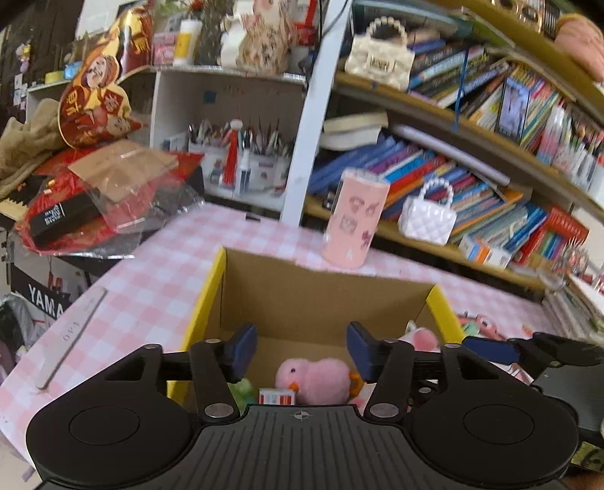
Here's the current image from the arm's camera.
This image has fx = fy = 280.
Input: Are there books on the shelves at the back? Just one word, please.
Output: Yes
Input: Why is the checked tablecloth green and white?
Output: The checked tablecloth is actually pink and white, not green and white.
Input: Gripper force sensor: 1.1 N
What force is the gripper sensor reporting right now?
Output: The gripper force sensor reads 1.1 N.
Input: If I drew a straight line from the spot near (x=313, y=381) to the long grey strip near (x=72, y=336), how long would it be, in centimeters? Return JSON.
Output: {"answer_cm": 28.9}
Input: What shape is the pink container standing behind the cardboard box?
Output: It is a tall cylinder.
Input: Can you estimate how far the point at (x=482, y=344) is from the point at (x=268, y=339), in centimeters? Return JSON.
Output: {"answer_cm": 23.8}
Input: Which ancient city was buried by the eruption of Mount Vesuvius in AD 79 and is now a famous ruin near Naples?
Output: Pompeii
